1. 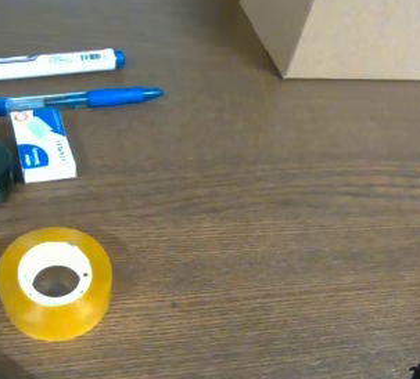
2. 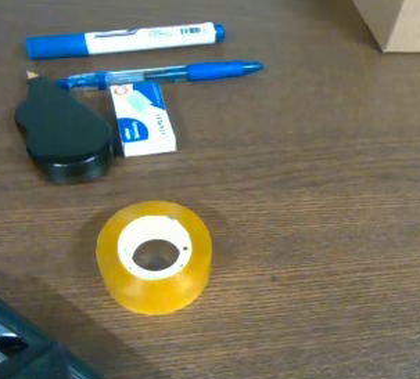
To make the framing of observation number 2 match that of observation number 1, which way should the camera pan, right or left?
right
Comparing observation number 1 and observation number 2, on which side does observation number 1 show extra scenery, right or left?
right
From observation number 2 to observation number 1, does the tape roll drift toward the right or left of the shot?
left
